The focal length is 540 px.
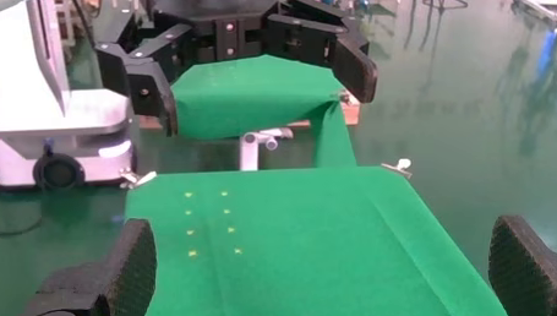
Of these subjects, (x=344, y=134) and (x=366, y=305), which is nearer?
(x=366, y=305)

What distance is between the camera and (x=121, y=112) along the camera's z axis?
212.2 cm

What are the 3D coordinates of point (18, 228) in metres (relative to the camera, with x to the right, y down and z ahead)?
(-0.900, 0.246, 1.850)

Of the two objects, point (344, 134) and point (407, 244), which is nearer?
point (407, 244)

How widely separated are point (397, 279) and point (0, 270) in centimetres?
135.6

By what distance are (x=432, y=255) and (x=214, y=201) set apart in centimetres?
41.4

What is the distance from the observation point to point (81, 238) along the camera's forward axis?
1.802 metres

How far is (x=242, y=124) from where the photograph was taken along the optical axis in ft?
5.026

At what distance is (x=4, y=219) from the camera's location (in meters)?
1.899

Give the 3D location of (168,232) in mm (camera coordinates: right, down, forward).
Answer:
(-192, 130, 931)

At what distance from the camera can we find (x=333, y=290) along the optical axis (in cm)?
80.4

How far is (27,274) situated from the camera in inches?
64.75

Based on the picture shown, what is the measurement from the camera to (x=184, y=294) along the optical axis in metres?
0.792

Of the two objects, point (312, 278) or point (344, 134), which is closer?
point (312, 278)

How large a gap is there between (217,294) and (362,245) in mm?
269

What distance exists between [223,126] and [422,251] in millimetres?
785

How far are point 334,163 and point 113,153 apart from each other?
946 mm

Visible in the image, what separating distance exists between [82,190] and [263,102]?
94.8 cm

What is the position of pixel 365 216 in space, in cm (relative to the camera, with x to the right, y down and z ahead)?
(16.2, 10.9, 99.1)

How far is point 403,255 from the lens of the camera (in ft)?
2.905

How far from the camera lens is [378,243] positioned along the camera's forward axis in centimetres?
91.8
